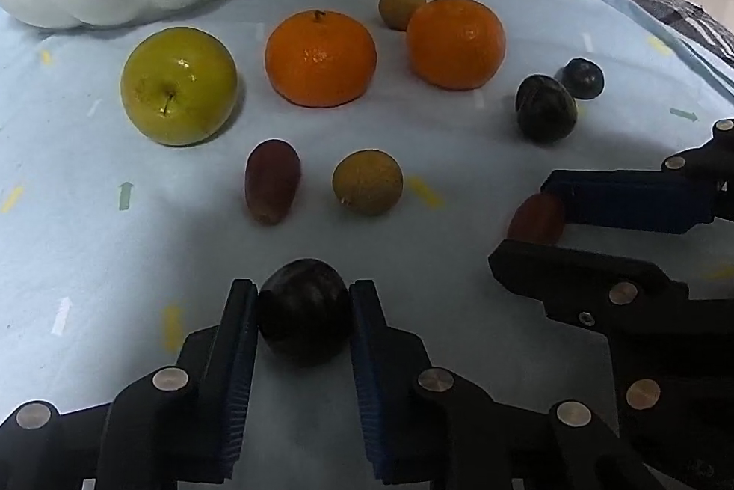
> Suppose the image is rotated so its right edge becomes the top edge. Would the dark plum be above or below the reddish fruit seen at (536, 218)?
below
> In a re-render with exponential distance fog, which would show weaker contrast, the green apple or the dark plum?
the green apple
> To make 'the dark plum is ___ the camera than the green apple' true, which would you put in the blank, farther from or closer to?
closer to
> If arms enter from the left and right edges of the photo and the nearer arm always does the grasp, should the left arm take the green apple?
yes
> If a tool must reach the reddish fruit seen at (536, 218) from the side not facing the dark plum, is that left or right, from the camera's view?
right
